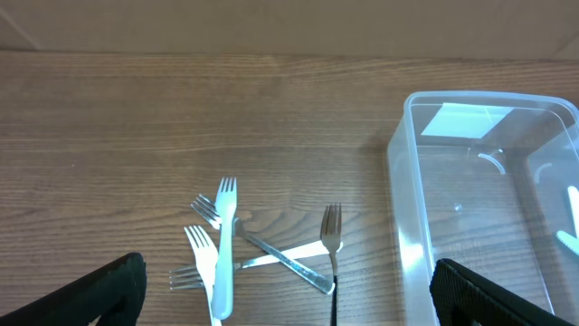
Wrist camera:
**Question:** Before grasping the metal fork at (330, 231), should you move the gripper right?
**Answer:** yes

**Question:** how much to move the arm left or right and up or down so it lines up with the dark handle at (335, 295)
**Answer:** right by 49mm and down by 200mm

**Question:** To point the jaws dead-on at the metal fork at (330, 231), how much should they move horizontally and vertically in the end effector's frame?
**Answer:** right by 48mm and down by 155mm

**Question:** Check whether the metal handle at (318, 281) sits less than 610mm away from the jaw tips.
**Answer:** yes

